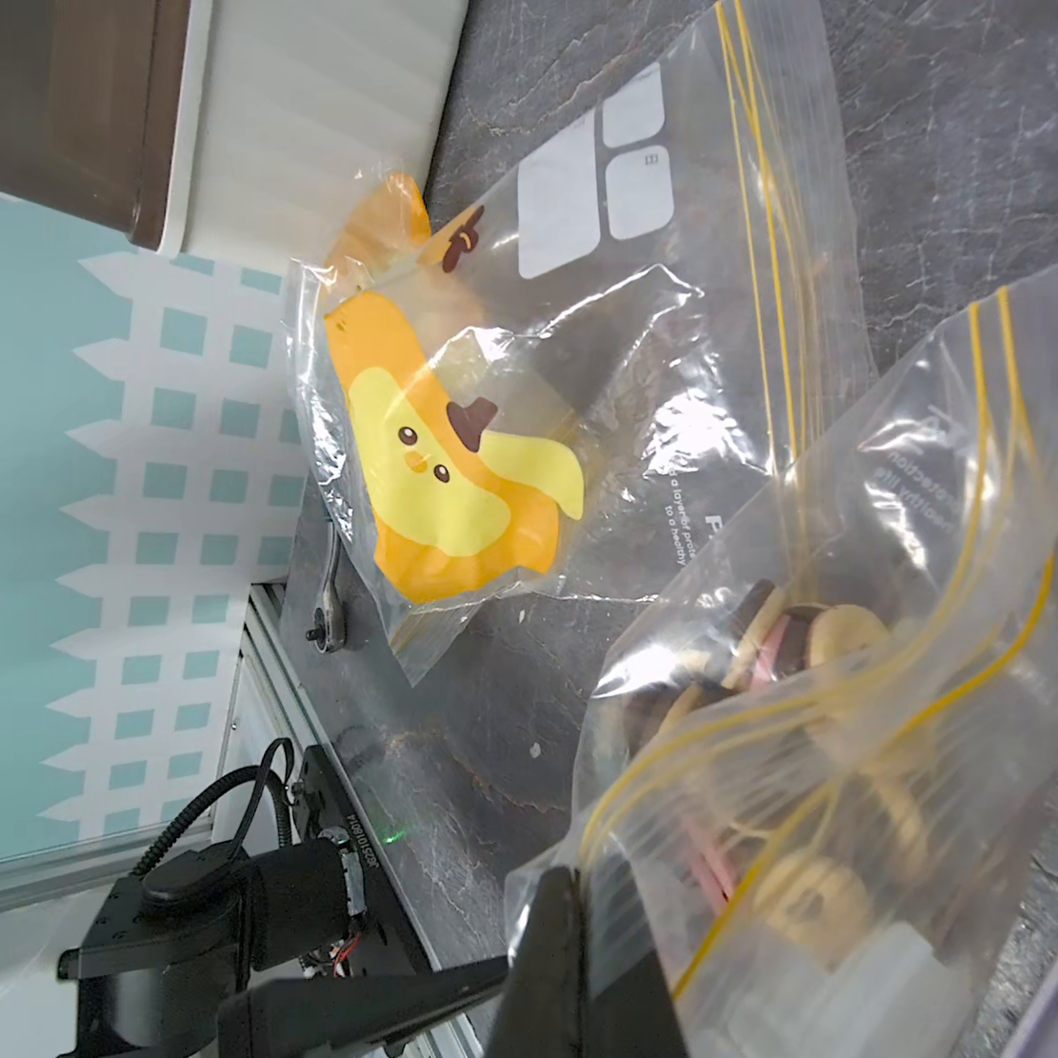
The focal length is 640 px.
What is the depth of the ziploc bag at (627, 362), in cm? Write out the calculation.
True span ≈ 13.0 cm
Edges: (506, 176), (728, 518)
Span in the image = √((728 − 506)² + (518 − 176)²) = 408 px
Distance = focal length × true span ÷ span in the image = 640 × 13.0 ÷ 408 = 20.4 cm
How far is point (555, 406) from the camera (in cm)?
22.2
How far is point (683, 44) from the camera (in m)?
0.20
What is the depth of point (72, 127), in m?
0.28
